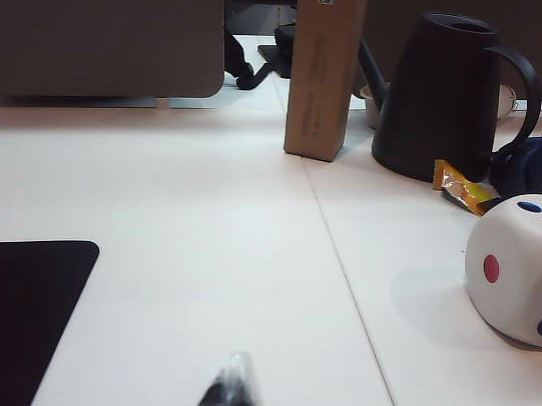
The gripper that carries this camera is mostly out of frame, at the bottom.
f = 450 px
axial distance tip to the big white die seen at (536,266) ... 6.4 in
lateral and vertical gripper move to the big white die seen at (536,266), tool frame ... 6.6 in to the right, 3.7 in down
